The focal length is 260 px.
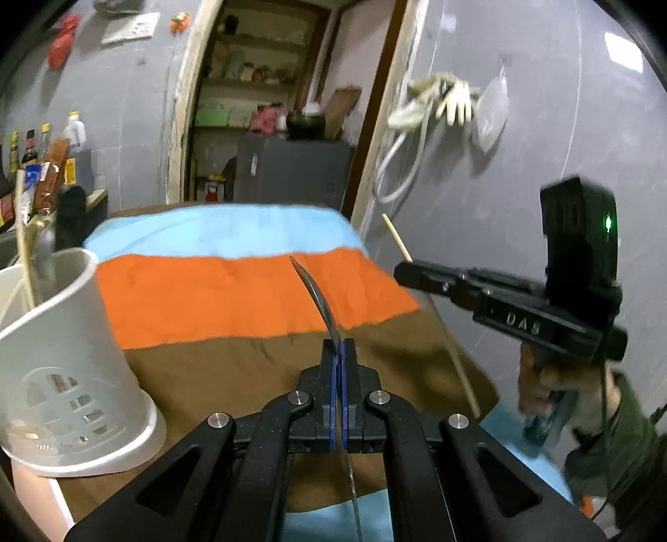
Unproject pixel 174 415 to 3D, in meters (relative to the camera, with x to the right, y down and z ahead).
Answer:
(-0.115, 0.097, 0.140)

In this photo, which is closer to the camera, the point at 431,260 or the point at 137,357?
the point at 137,357

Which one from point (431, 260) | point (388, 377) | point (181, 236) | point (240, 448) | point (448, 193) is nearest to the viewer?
point (240, 448)

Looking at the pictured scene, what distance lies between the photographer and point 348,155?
4.037 feet

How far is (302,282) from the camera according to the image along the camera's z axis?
319 mm

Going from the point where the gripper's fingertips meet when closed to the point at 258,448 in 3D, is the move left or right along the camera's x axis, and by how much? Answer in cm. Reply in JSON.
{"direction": "left", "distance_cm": 2.0}

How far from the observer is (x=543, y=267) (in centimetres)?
52.4

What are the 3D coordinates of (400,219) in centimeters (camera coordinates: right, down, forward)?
(26.8, -25.4, 100.3)

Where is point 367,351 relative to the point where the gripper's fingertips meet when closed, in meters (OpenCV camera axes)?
(0.032, 0.033, 0.113)

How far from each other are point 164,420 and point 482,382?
30.1 cm

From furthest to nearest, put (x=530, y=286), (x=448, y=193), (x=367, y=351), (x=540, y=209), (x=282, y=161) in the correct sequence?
(x=282, y=161) > (x=448, y=193) > (x=540, y=209) > (x=367, y=351) > (x=530, y=286)

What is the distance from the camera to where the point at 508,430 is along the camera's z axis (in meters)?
0.18

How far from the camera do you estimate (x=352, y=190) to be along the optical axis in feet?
3.38

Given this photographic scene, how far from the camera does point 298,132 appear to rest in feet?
3.89

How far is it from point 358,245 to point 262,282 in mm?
206

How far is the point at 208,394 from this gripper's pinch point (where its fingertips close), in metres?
0.11

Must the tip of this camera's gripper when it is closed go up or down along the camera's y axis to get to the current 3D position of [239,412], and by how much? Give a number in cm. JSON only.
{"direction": "down", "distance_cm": 5.9}

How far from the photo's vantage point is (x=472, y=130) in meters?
0.62

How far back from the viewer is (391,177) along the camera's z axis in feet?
3.10

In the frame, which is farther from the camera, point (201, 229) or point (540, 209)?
point (540, 209)

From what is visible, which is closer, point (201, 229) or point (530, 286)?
point (530, 286)

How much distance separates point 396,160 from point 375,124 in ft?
0.55

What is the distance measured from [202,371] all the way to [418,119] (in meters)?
0.90

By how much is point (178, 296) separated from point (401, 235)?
0.91 metres

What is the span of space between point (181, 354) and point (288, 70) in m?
2.20

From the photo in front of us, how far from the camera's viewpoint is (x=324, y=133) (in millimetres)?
1251

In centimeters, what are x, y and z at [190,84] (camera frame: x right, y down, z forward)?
(-40.6, -55.6, 46.9)
